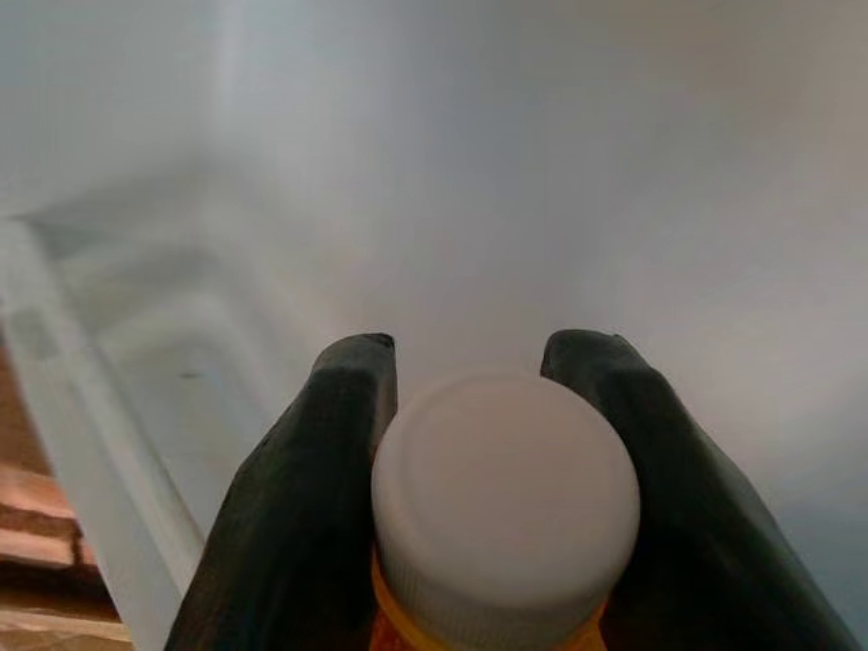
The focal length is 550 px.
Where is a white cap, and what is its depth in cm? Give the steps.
Location: (505, 487)
Opposite edges: (375, 511), (638, 511)
Size in pixels = 638 - 375 = 263 px
Real size ≈ 2.8 cm
Distance from the camera = focal length * real size / size in pixels = 550 * 2.8 / 263 = 5.9 cm
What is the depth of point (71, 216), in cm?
19.7
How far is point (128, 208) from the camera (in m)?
0.212
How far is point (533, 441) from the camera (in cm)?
6.3
